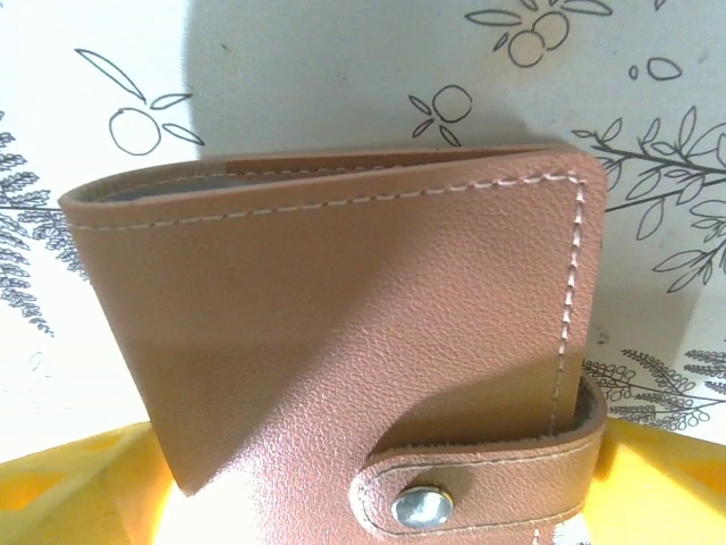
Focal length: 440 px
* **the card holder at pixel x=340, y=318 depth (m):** 0.06
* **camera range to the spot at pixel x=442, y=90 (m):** 0.07
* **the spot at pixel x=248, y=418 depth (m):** 0.07
